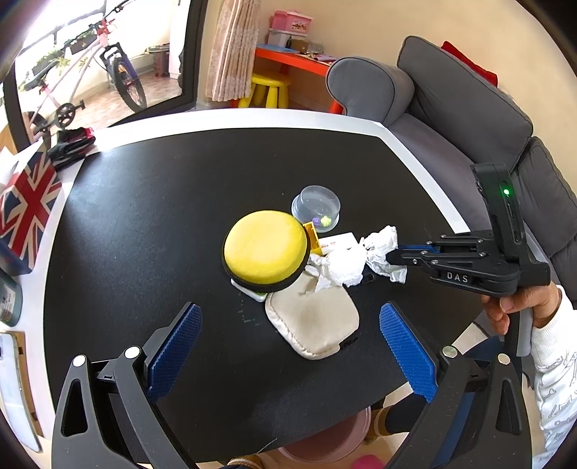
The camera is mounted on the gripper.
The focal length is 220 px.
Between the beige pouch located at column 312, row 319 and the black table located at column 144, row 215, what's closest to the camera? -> The beige pouch
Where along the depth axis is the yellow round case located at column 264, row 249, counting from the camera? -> 18.0 cm
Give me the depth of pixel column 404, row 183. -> 37.7 cm
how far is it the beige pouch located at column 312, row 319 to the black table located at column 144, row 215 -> 21.6 cm
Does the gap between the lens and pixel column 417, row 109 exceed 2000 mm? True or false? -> False
